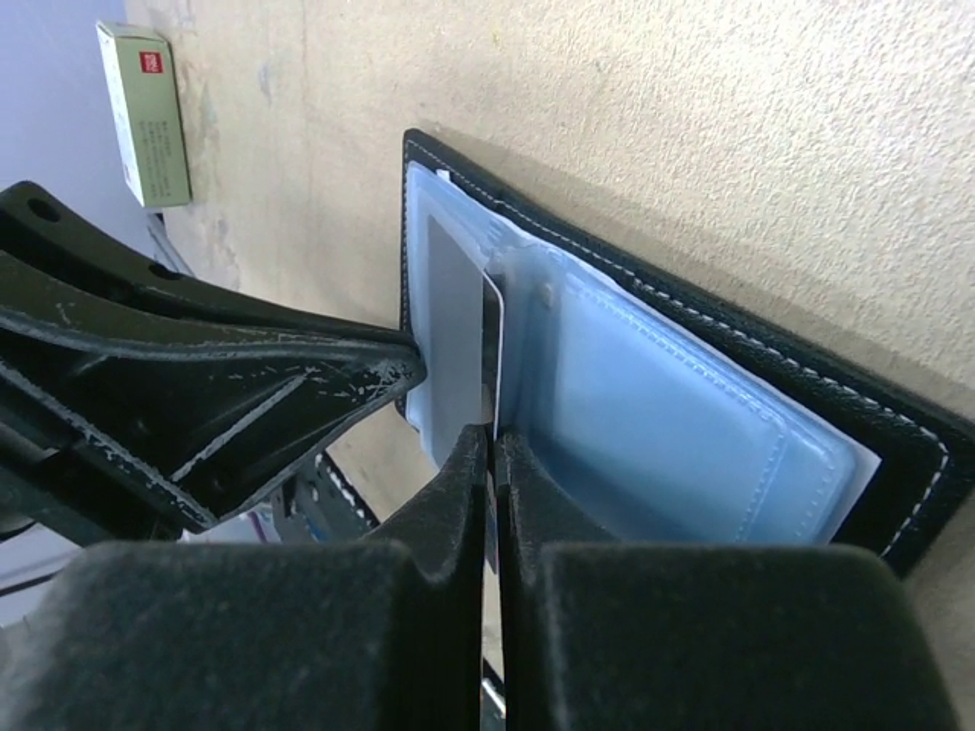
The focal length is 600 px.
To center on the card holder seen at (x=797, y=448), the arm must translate right.
